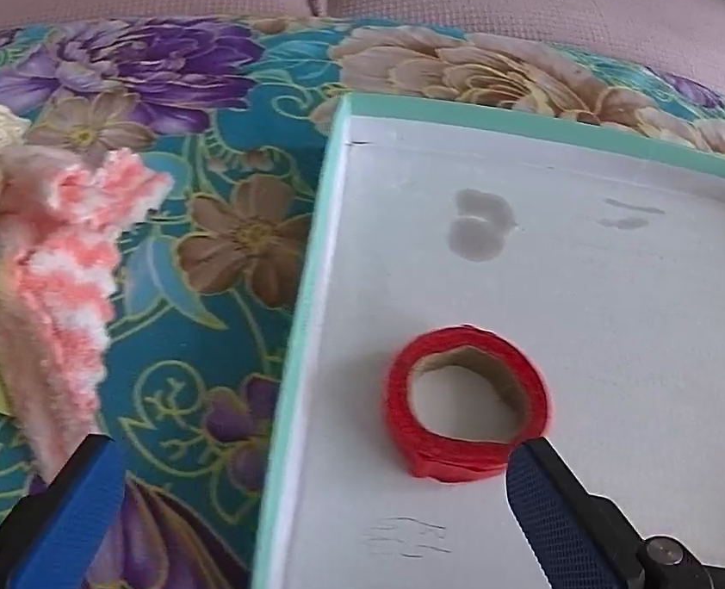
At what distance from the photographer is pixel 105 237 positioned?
17.1 cm

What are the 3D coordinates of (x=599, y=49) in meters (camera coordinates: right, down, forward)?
(0.217, -0.217, 0.406)

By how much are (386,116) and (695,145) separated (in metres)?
0.231

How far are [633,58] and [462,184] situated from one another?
0.300m

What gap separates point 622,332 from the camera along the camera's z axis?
20.9 cm

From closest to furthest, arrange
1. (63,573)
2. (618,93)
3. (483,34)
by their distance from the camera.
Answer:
(63,573)
(618,93)
(483,34)

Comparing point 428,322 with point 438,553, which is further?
point 428,322

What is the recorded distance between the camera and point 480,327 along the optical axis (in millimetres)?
208

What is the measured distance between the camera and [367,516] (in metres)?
0.164

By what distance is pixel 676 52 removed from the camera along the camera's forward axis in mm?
424

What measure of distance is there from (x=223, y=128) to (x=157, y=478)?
188 mm

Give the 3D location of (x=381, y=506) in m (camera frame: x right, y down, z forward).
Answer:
(0.007, 0.070, 0.166)

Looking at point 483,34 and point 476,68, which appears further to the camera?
point 483,34

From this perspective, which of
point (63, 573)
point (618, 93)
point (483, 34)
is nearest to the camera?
point (63, 573)

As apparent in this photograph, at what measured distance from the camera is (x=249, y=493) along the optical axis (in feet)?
0.544

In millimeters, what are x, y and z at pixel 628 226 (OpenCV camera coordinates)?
(136, -34, 245)

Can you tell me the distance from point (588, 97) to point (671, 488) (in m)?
0.263

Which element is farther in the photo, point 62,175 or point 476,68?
point 476,68

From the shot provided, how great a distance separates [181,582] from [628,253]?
0.236m

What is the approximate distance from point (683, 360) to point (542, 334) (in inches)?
2.78

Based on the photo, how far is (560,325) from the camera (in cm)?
21.0

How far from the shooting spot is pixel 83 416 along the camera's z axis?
0.505 feet

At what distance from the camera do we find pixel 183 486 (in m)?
0.165
